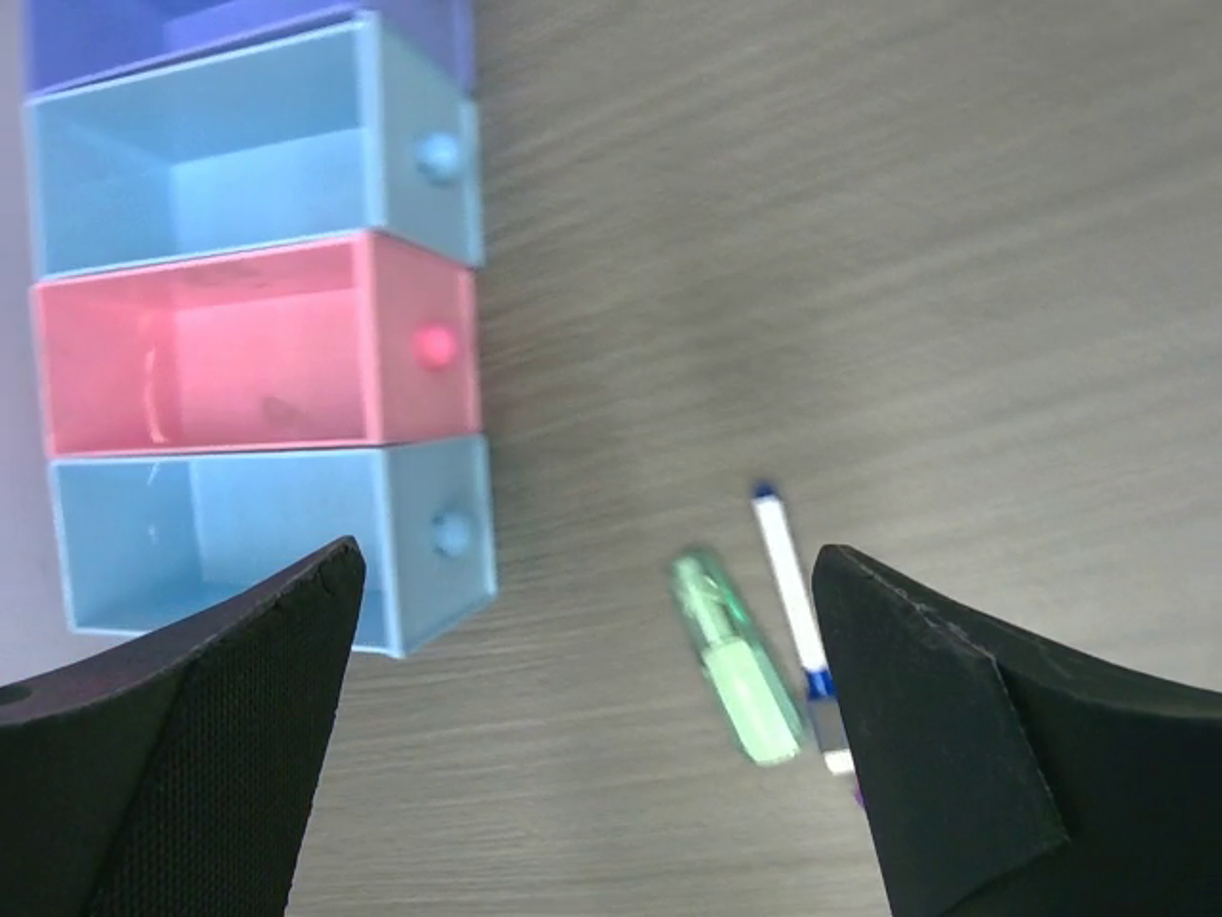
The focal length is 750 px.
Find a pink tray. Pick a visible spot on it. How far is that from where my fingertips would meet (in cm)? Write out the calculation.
Where the fingertips would meet: pixel (595, 554), depth ≈ 14.9 cm
Pink tray: pixel (337, 342), depth ≈ 34.7 cm
Ahead = object depth - fingertip depth = 34.7 - 14.9 = 19.8 cm
Right of the fingertips ≈ -12.5 cm
Down from the fingertips ≈ -7.4 cm
Straight-line distance = √(ahead² + right² + down²) = √(19.8² + (-12.5)² + (-7.4)²) = 24.6 cm
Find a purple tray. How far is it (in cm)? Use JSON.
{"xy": [83, 42], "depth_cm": 32.8}
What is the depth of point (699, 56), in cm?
29.4
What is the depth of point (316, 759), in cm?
12.3
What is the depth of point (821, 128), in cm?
28.2
